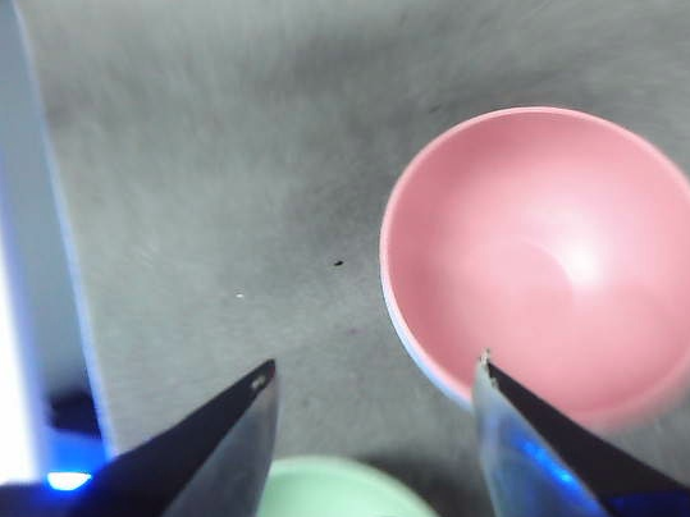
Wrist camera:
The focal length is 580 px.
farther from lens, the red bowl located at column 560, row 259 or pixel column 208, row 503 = The red bowl located at column 560, row 259
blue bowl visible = No
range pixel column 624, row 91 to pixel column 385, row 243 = 8.6 inches
